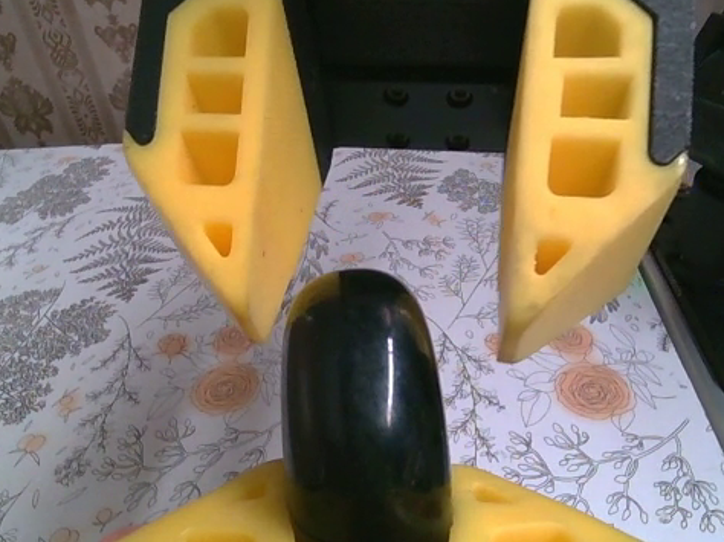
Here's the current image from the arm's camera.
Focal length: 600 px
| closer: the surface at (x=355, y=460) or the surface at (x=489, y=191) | The surface at (x=355, y=460). |
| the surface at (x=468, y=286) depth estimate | 39 centimeters. |
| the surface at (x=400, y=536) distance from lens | 6 centimeters. |
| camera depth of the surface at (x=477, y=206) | 47 centimeters. |
